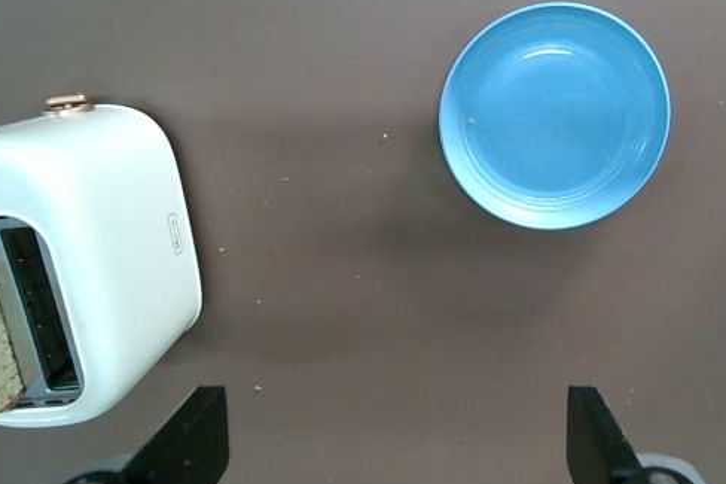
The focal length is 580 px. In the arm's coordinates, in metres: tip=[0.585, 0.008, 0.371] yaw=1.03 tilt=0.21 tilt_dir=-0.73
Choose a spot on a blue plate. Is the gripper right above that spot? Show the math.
Blue plate: pixel (555, 113)
Spot straight below the gripper: (440, 131)
Gap right in the image ≈ 0.103 m
Gap up in the image ≈ 0.012 m
Image right, in the arm's axes = (cos(yaw), sin(yaw)) = (cos(1.03), sin(1.03)) = (0.515, 0.857)
Image up, in the arm's axes = (-sin(yaw), cos(yaw)) = (-0.857, 0.515)
Move = gap right × image right + gap up × image up = 0.103 × (0.515, 0.857) + 0.012 × (-0.857, 0.515) = (0.043, 0.094) m
Goal = tip + move = (0.585, 0.008) + (0.043, 0.094) = (0.628, 0.102) m
Distance to move = √(0.043² + 0.094²) = 0.103 m
Lined up (within 0.02 m)? 0.103 ≥ 0.02, so no
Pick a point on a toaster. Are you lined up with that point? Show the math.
Toaster: pixel (72, 209)
Spot straight below the gripper: (440, 131)
Gap right in the image ≈ -0.248 m
Gap up in the image ≈ -0.022 m
Image right, in the arm's axes = (cos(yaw), sin(yaw)) = (cos(1.03), sin(1.03)) = (0.515, 0.857)
Image up, in the arm's axes = (-sin(yaw), cos(yaw)) = (-0.857, 0.515)
Move = gap right × image right + gap up × image up = -0.248 × (0.515, 0.857) + (-0.022) × (-0.857, 0.515) = (-0.109, -0.224) m
Goal = tip + move = (0.585, 0.008) + (-0.109, -0.224) = (0.476, -0.216) m
Distance to move = √((-0.109)² + (-0.224)²) = 0.249 m
Lined up (within 0.02 m)? 0.249 ≥ 0.02, so no
